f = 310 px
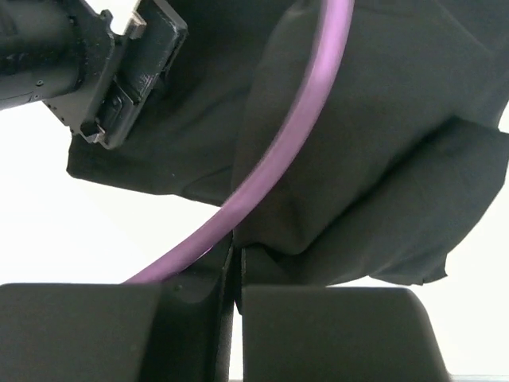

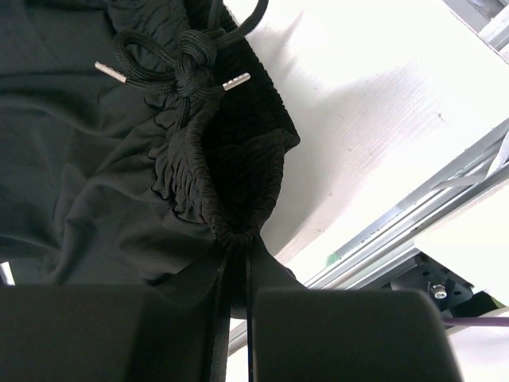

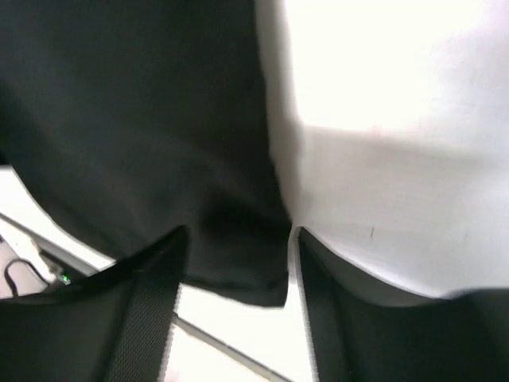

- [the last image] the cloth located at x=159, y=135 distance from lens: 0.160 m
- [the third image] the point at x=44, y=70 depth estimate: 0.176 m
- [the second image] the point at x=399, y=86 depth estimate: 0.192 m
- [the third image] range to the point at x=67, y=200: 0.272 m
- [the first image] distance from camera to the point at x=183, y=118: 0.256 m
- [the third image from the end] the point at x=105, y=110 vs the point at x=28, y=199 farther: the point at x=28, y=199
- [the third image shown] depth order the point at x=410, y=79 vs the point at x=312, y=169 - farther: the point at x=312, y=169
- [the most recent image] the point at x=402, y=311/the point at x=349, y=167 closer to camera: the point at x=402, y=311
